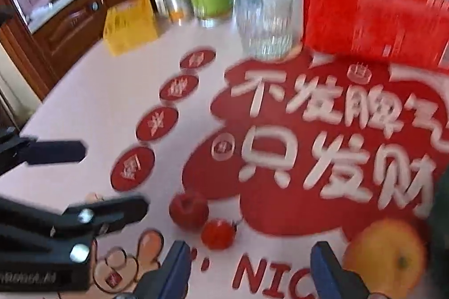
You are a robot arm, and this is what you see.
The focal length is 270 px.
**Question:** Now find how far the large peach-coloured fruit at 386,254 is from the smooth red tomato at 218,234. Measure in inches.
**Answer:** About 5.1 inches.

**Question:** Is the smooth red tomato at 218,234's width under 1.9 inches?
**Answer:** Yes.

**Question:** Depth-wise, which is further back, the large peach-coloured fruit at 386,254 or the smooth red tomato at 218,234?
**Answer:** The smooth red tomato.

